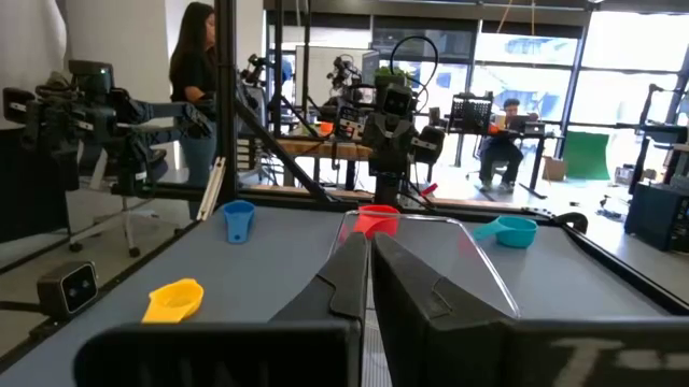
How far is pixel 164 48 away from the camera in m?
2.945

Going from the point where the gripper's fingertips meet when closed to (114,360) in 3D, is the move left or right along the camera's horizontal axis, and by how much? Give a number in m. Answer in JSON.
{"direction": "left", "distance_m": 0.034}

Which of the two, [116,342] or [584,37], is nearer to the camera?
[116,342]

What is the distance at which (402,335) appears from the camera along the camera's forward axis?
7.5cm

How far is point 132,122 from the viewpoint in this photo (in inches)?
29.99

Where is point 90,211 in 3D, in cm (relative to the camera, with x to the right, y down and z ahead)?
(-181.2, 12.0, 251.8)

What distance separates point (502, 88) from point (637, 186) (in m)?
1.655

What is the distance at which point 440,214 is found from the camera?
805 millimetres

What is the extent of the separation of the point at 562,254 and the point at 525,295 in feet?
0.680

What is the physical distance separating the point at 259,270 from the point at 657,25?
5104 millimetres

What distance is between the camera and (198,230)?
630 mm

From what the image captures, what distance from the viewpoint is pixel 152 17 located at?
2.873m

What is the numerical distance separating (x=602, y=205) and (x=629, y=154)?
0.742m

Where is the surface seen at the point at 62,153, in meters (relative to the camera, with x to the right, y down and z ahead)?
(-0.545, -0.081, 0.681)

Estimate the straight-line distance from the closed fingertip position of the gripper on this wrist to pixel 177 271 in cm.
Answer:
46.3

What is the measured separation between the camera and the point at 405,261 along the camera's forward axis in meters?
0.085

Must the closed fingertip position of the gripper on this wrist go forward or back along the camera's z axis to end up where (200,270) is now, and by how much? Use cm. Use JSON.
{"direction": "forward", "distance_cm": 39.1}

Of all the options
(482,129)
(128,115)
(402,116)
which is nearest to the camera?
(402,116)

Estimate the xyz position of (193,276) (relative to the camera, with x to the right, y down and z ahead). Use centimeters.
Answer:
(-20.6, 11.3, 48.3)

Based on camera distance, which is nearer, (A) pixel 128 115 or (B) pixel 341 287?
(B) pixel 341 287

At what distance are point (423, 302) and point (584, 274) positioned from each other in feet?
2.094

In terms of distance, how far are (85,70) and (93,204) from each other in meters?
2.268

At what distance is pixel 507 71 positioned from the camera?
398.0cm

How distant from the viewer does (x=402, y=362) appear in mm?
76

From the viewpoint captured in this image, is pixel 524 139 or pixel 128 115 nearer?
pixel 128 115

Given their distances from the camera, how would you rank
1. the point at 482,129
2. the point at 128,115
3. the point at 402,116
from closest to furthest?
the point at 402,116, the point at 128,115, the point at 482,129

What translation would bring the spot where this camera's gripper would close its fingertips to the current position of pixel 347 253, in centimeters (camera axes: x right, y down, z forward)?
(-0.9, -0.4, -1.9)
